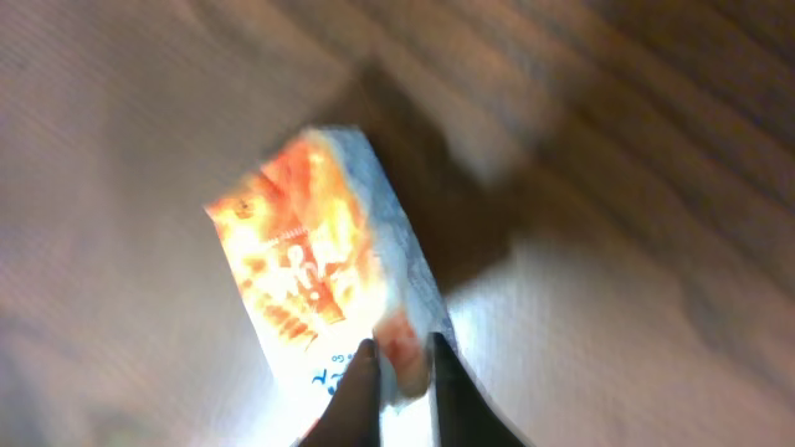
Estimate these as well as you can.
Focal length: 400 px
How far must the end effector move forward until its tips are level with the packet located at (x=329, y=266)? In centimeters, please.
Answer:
1.8 centimeters.
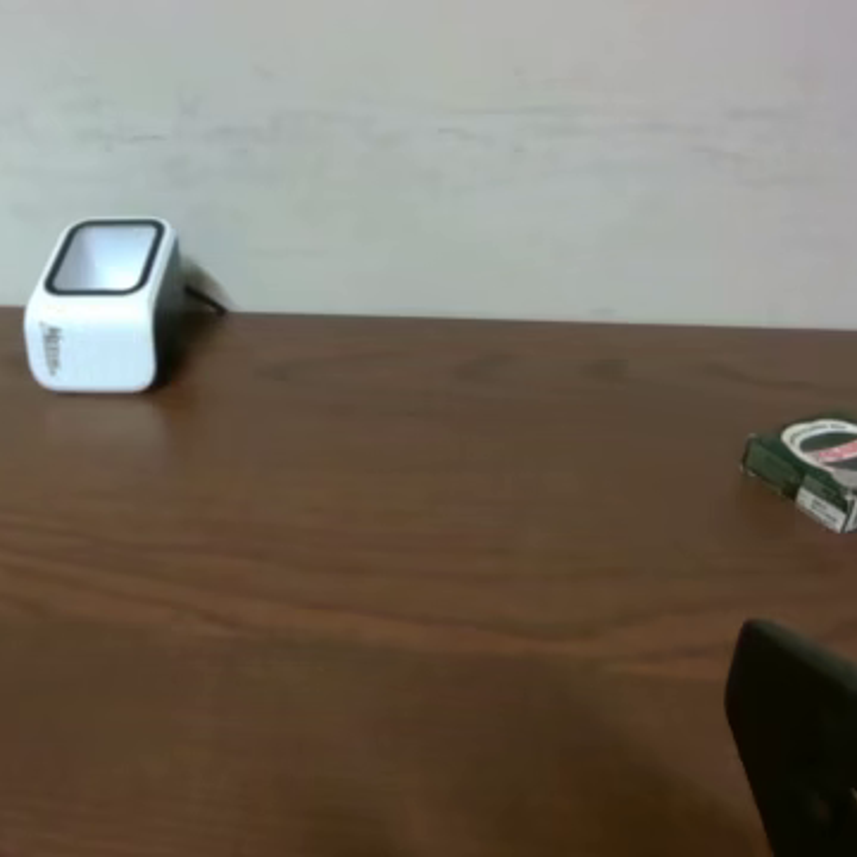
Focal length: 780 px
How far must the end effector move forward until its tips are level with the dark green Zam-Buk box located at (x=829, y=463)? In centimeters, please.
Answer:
27.6 centimeters.
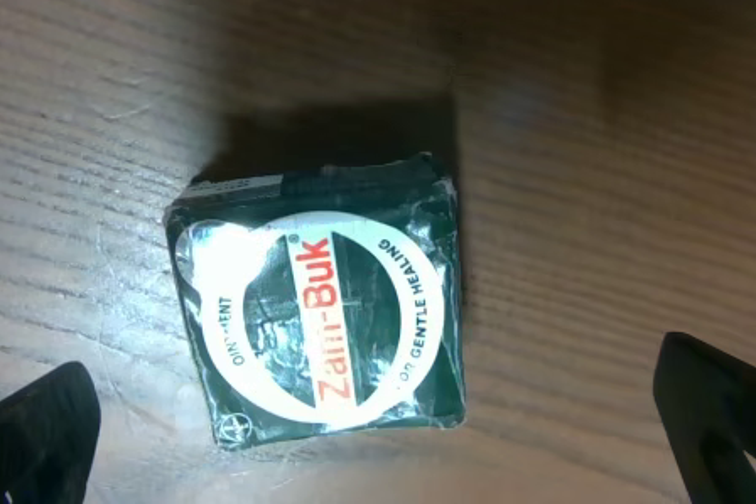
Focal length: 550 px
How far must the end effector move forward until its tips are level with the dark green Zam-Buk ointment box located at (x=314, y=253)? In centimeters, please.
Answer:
3.0 centimeters.
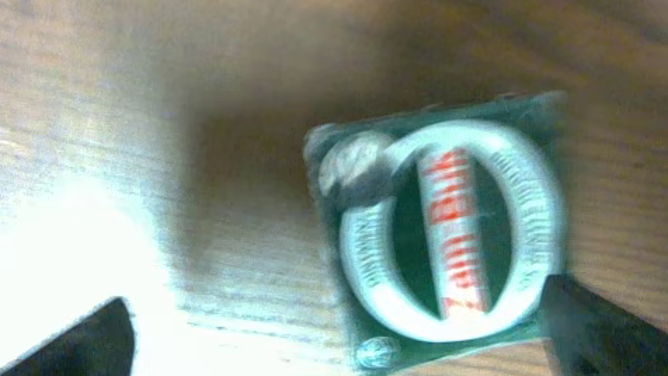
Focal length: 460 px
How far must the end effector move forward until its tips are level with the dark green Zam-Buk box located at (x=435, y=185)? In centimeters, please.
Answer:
2.9 centimeters.
